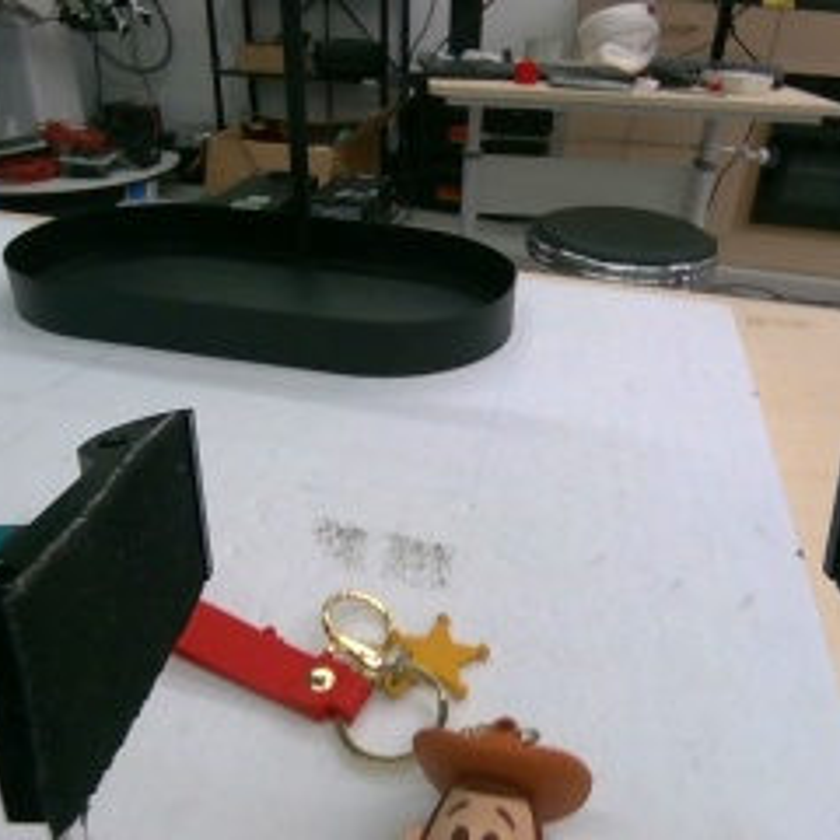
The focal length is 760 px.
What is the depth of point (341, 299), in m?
0.463
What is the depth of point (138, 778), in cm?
18.7
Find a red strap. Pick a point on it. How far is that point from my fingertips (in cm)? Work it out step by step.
Where the fingertips would meet: pixel (498, 462), depth ≈ 11.2 cm
Red strap: pixel (232, 649), depth ≈ 21.6 cm
Forward = object depth - fingertip depth = 21.6 - 11.2 = 10.4 cm
Right of the fingertips ≈ -6.7 cm
Down from the fingertips ≈ 5.9 cm
Distance = sqrt(forward^2 + right^2 + down^2) = sqrt(10.4^2 + (-6.7)^2 + 5.9^2) = 13.7 cm
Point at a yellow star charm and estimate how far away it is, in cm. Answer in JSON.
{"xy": [439, 656], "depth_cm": 22.0}
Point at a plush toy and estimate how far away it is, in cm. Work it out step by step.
Location: (512, 782)
Edges: (428, 778), (589, 778)
Size in pixels = 589 - 428 = 161 px
Physical size ≈ 3.6 cm
Distance = focal length * physical size / size in pixels = 760 * 3.6 / 161 = 17.0 cm
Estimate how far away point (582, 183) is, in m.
1.939
